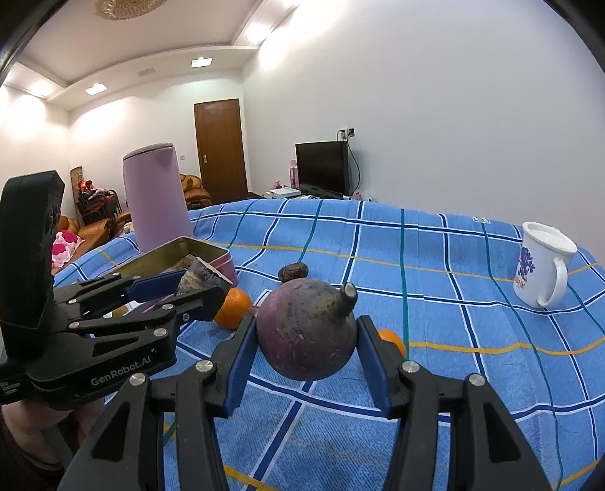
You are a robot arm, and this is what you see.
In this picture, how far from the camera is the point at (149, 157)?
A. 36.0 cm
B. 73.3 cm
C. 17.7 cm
A
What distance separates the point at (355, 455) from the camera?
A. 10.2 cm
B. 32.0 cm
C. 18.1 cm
A
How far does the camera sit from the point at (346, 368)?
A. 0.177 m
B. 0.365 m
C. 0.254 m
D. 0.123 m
A
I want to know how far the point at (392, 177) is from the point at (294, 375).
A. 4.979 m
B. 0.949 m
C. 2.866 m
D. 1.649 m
D
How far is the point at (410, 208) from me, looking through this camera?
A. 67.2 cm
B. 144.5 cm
B
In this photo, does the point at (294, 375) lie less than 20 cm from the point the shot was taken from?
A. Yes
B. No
A
